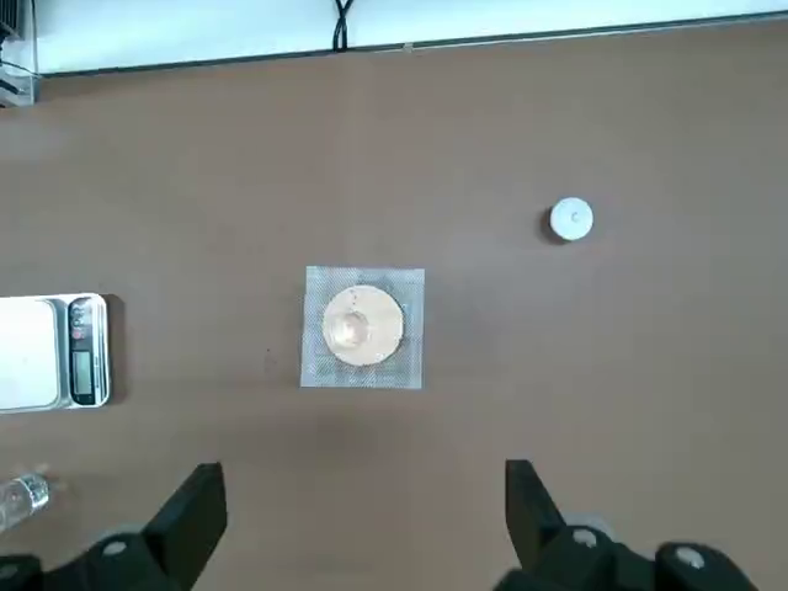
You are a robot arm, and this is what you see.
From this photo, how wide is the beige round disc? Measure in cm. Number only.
8.2

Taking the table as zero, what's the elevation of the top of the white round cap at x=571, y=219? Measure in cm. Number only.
2.6

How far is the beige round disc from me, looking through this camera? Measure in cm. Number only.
48.9

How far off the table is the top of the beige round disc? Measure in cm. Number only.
13.4

